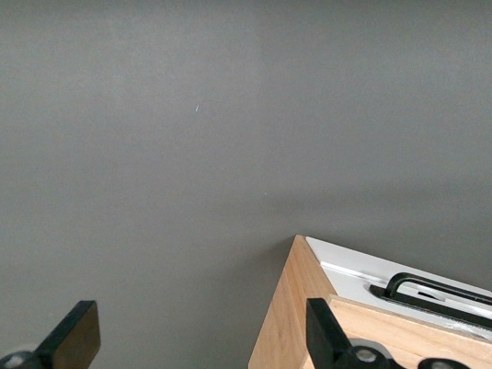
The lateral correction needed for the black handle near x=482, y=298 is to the right.
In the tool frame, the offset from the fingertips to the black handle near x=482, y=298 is 31.9 cm to the right, 9.4 cm down and 25.5 cm forward.
